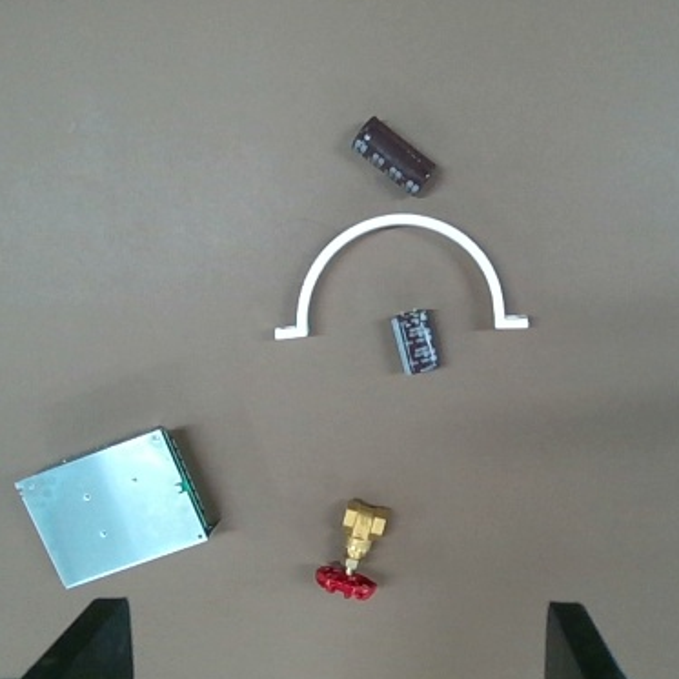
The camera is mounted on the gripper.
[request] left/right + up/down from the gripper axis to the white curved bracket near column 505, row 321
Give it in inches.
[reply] Right by 4.1 inches / up by 2.7 inches
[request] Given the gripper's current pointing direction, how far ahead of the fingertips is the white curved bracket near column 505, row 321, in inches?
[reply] 15.4 inches
